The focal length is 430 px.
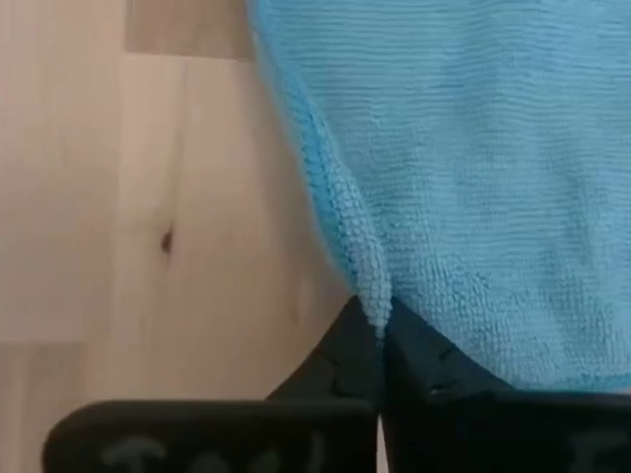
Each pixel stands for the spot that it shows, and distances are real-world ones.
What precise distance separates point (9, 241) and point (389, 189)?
9.4 centimetres

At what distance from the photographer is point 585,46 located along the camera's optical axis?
119 millimetres

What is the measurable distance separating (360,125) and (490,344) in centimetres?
6.6

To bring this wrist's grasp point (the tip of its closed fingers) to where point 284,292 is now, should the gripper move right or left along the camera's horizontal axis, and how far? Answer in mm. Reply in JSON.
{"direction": "left", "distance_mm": 21}

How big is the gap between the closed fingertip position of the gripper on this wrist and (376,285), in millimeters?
11

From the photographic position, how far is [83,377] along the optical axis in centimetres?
10.3

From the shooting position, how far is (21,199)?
104mm

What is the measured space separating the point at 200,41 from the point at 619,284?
13.1 centimetres

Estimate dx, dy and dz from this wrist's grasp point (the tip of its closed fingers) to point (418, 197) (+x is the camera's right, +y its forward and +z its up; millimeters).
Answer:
(14, 1, 29)

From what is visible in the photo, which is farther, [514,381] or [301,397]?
[514,381]

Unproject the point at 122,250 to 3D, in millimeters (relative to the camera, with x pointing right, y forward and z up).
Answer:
(-47, 105, -3)

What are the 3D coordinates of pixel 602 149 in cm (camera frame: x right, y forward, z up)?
(8.1, 11.8, 2.5)

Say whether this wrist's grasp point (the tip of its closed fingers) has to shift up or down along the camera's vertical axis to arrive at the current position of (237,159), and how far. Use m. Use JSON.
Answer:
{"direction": "up", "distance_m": 0.039}

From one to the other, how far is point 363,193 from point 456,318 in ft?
0.13

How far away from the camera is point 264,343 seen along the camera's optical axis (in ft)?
0.35

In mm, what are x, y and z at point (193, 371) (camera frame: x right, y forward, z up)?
(-30, 106, -33)

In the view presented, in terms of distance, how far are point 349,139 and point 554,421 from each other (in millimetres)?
86

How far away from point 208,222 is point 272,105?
0.04 m

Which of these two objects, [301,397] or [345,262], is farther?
[345,262]

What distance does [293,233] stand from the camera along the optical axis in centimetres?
11.0

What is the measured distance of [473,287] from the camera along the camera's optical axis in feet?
0.36

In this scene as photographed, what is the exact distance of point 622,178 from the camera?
118mm

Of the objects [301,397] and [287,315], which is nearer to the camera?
[301,397]

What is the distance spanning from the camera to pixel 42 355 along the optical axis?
10.2 cm

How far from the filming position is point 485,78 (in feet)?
0.37
